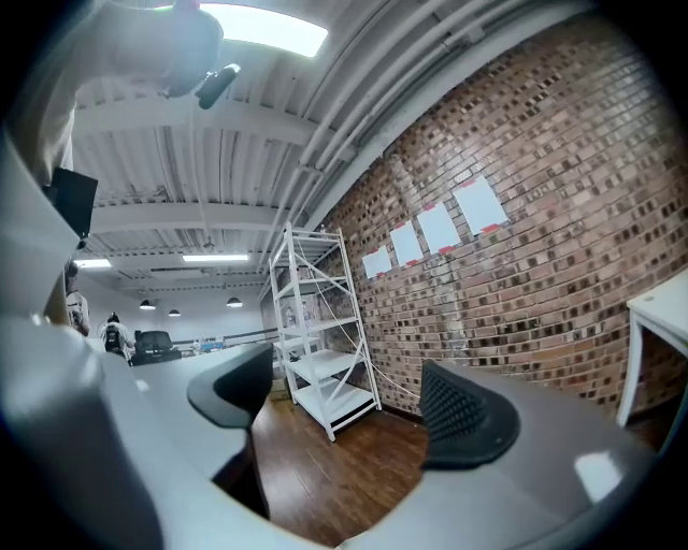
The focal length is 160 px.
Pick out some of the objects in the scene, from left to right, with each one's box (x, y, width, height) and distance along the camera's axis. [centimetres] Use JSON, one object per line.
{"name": "cardboard box", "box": [269, 379, 20, 22], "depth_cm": 179.2}
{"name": "white metal shelf", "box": [277, 276, 70, 23], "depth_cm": 165.4}
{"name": "white metal shelf", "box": [282, 317, 76, 19], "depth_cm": 132.6}
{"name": "white metal shelf", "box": [287, 349, 75, 36], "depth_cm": 148.8}
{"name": "white metal shelf", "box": [295, 378, 79, 46], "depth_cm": 140.0}
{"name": "white paper sheet", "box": [362, 246, 29, 33], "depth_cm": 137.8}
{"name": "white paper sheet", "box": [390, 220, 32, 46], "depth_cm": 113.3}
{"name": "white paper sheet", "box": [417, 202, 43, 52], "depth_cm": 93.2}
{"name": "white paper sheet", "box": [454, 175, 54, 60], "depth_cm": 72.9}

